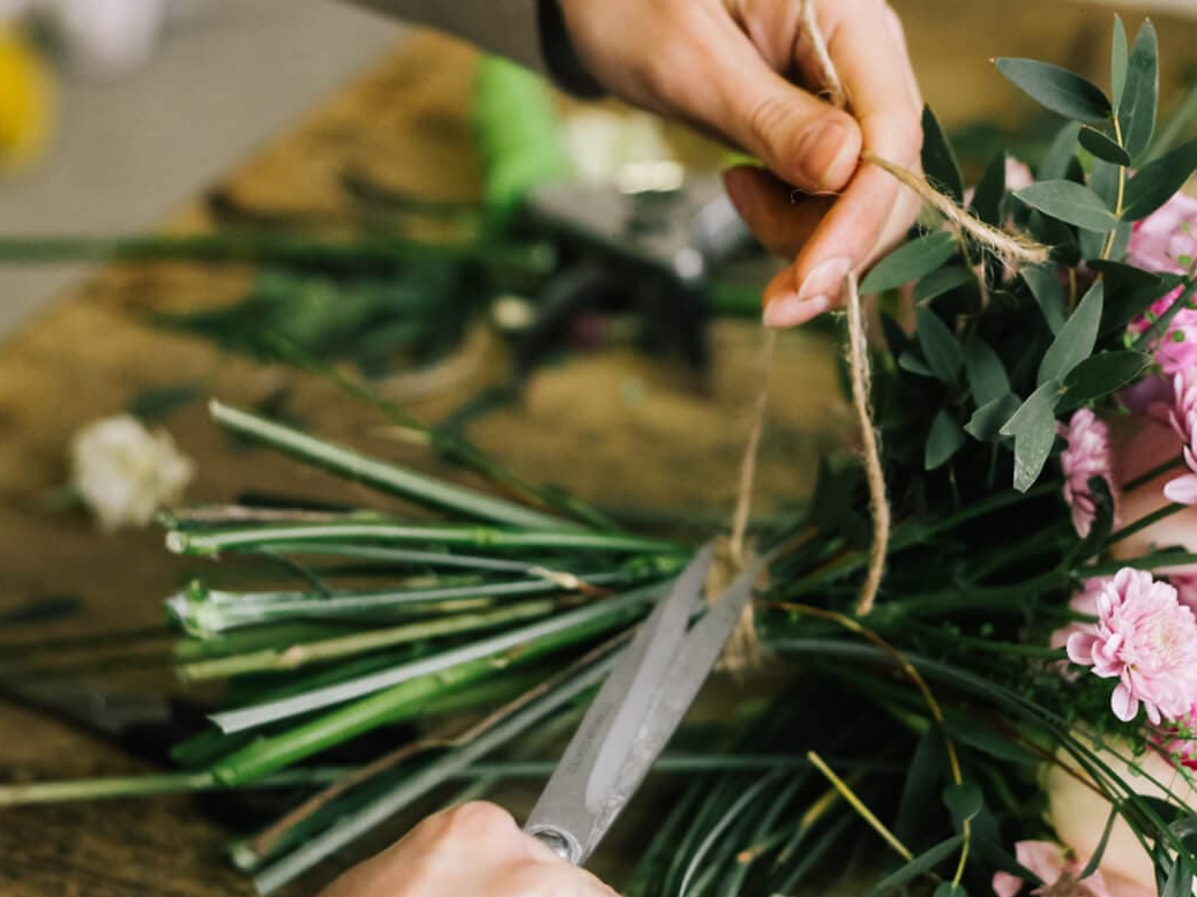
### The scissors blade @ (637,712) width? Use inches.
0.9in.

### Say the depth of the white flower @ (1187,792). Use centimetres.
60.9cm.

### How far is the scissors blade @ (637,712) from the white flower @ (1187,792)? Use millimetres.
152mm.

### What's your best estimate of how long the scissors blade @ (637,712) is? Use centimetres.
9.4cm.

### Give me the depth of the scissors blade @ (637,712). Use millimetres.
609mm.

